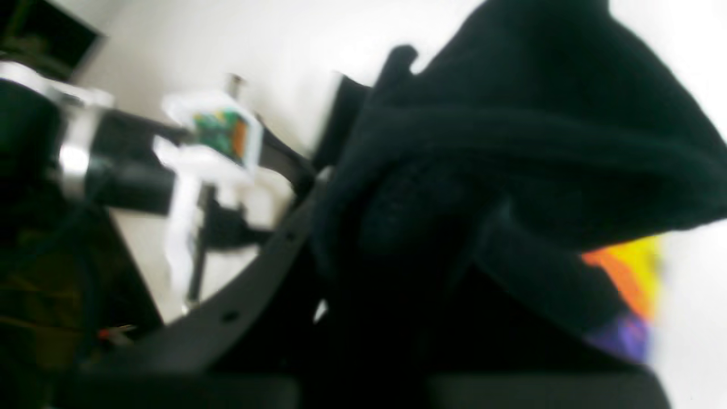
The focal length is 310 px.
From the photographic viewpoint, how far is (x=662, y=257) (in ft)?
0.590

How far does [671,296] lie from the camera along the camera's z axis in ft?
0.573

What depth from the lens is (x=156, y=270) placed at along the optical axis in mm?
362

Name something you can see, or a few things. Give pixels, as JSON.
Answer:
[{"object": "T-shirt", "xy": [511, 147]}]
